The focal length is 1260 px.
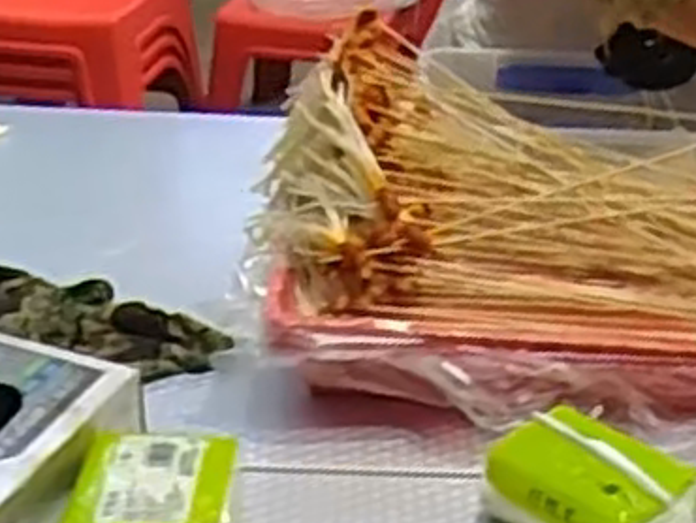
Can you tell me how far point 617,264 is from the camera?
91.5cm

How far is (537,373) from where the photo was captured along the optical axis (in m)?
0.82

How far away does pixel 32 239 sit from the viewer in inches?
47.90

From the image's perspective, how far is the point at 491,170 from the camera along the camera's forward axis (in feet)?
3.10

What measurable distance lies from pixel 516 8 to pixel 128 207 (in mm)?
472

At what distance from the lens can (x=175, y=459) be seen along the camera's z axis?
72.6cm

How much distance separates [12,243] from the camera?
1.21 meters

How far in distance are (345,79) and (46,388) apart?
0.31m

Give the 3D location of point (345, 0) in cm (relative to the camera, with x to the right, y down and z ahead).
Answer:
(-0.6, -53.4, 257.0)

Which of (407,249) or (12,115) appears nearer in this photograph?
(407,249)

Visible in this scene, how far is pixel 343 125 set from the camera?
90.8 centimetres

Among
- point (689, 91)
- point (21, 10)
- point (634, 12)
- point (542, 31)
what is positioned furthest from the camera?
point (21, 10)

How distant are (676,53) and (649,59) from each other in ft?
0.09

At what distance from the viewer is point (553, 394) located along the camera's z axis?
0.81m

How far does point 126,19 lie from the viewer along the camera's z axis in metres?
2.20

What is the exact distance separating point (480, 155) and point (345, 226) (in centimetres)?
12.9

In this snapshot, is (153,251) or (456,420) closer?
(456,420)

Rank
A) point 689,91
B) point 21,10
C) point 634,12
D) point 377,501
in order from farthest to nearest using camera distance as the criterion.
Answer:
point 21,10, point 689,91, point 634,12, point 377,501

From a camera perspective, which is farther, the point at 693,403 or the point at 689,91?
the point at 689,91

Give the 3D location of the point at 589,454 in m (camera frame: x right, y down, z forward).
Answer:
(0.140, 0.112, 0.727)

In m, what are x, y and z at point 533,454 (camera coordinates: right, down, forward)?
(0.108, 0.113, 0.732)

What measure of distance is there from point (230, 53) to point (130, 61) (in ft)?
1.29

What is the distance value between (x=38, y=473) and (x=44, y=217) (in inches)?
22.33
